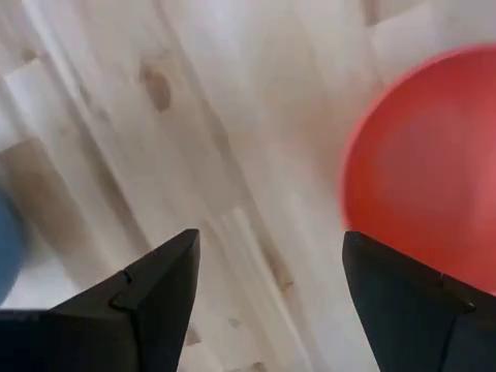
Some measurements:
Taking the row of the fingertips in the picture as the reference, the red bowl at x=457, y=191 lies above it.
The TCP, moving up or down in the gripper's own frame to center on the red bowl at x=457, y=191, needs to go 0.03 m down.
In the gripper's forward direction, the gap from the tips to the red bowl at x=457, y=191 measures 0.13 m.
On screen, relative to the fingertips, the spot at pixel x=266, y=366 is lower.
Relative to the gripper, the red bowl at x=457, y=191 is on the right.
